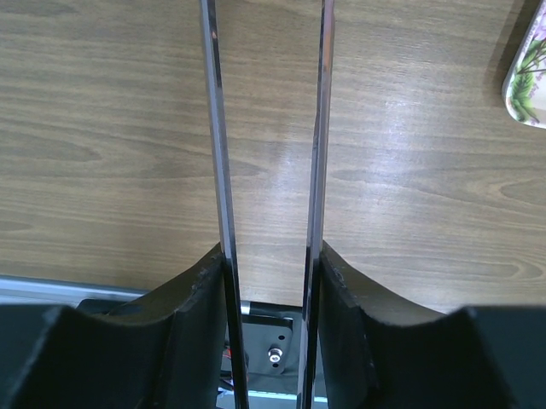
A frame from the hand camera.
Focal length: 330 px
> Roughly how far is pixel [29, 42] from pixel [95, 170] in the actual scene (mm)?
Going straight from pixel [29, 42] to pixel [95, 170] covers 90 mm.
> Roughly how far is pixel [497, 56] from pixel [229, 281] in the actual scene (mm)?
Going straight from pixel [497, 56] to pixel [229, 281] covers 226 mm.
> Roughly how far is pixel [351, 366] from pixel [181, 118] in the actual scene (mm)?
Going straight from pixel [351, 366] to pixel [181, 118] covers 205 mm.
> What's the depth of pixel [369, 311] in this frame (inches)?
Pixel [369, 311] lies at roughly 2.8 in from the camera.
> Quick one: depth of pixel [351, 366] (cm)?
The camera is separated from pixel [351, 366] by 7.4 cm.
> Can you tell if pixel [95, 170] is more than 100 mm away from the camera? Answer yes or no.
Yes
